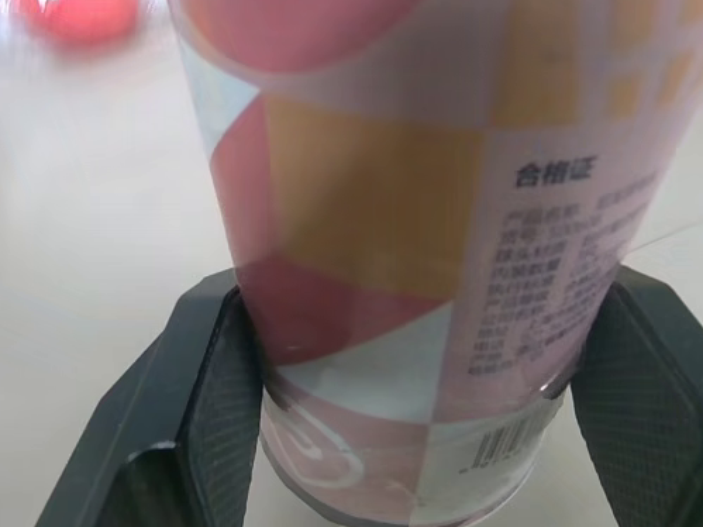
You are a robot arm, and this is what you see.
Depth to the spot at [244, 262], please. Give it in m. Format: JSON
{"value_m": 0.07}
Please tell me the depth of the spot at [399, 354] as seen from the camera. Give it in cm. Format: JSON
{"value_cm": 6}
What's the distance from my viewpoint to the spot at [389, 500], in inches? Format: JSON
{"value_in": 3}
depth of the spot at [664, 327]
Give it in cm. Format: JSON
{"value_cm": 7}
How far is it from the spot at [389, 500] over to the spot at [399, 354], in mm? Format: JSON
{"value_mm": 32}
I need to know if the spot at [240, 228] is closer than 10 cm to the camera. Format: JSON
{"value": true}
